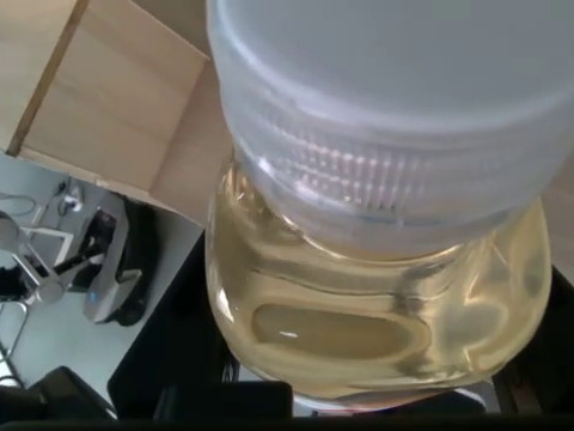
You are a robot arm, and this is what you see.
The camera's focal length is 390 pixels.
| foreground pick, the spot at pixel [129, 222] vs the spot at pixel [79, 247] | The spot at pixel [129, 222] |
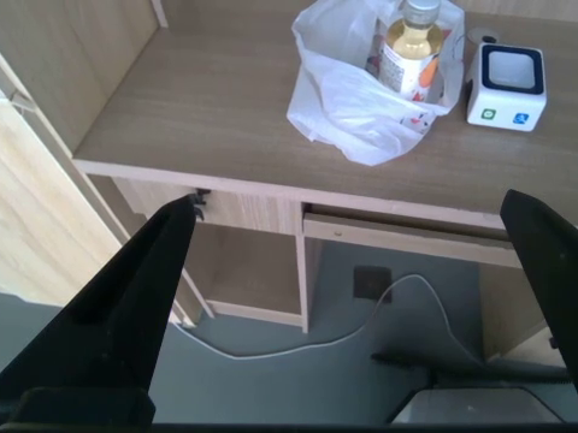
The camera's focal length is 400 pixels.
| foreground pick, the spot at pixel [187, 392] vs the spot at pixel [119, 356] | The spot at pixel [119, 356] |
